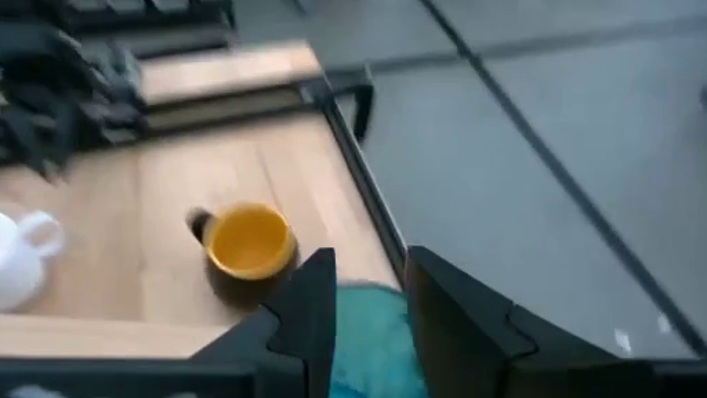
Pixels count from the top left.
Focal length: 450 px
In three-dimensional space, how far apart are the surface at <635, 170> and the surface at <564, 90>? Answer: 1.6 ft
Kindly provide the distance between the surface at <409, 31> and the surface at <517, 58>. Answer: 1.8 ft
Please tell me the depth of the surface at <564, 90> as seen from the camera. Answer: 7.0 ft
Along the viewing direction, how far away is the surface at <409, 31>? Answer: 7.5 ft
Between the surface at <339, 219> and the surface at <223, 94>, how far is it? Answer: 0.9 ft
How far off is the surface at <635, 170> from whoever took this picture? Answer: 6.1 ft
